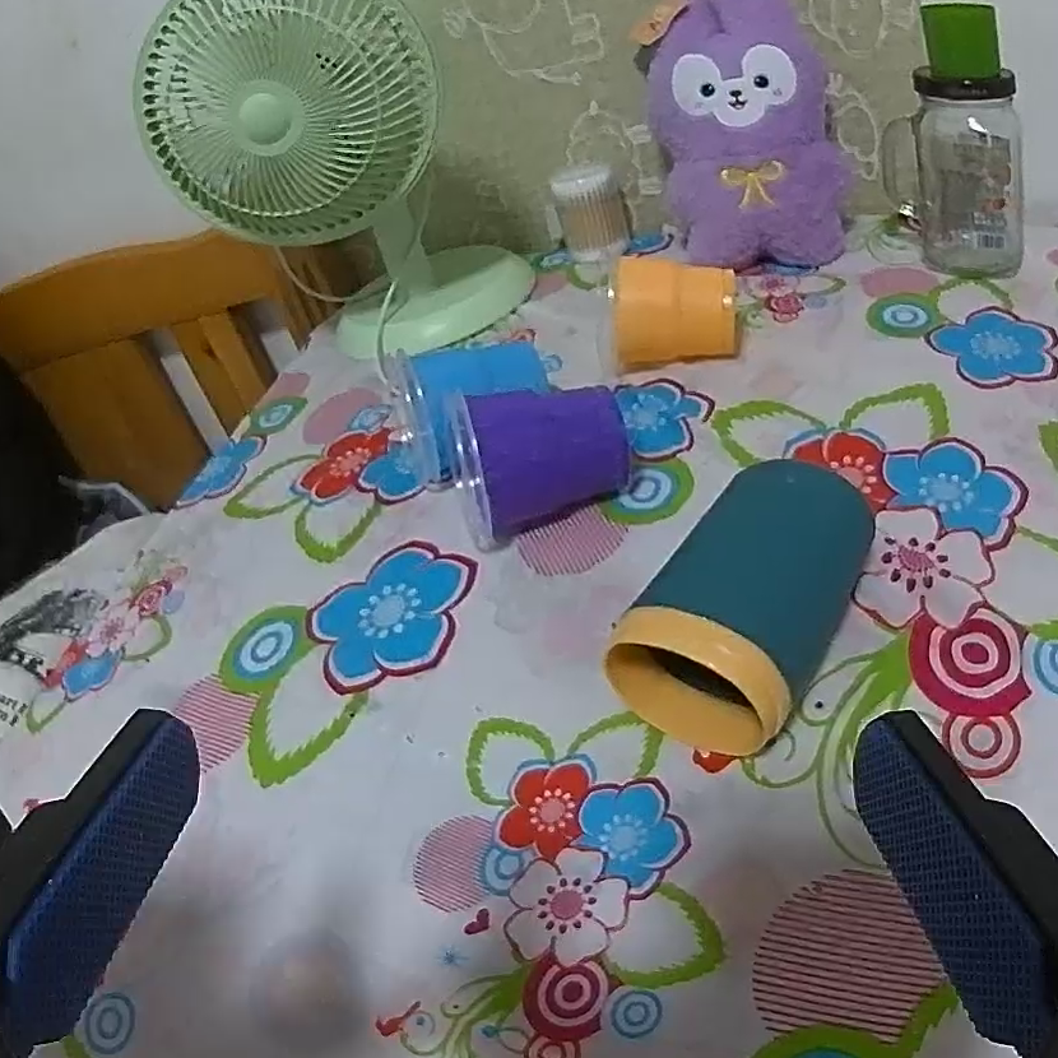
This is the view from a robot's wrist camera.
In image pixels, stepping by dx = x of the green fan at [288, 88] minus x of the orange cup at [671, 312] moves you which way, right or left?
left

Answer false or true: the green fan at [288, 88] is to the right of the orange cup at [671, 312].
false

In a smallest-to-largest lineup, would putting the purple plush toy at [734, 83] before the orange cup at [671, 312] be a mistake?
yes

